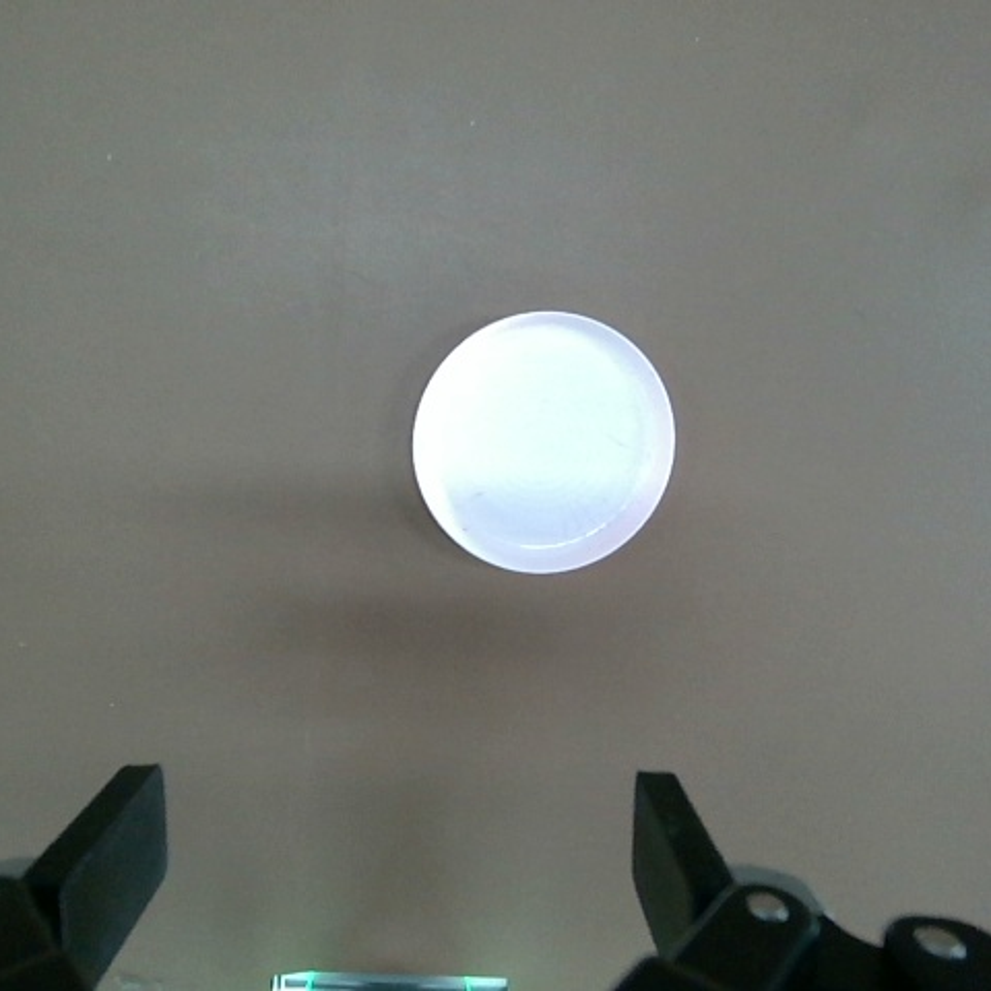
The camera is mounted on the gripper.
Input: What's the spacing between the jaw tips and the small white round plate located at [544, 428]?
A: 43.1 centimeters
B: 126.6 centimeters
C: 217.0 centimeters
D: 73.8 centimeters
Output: A
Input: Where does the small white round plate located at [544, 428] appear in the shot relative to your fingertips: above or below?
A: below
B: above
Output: B
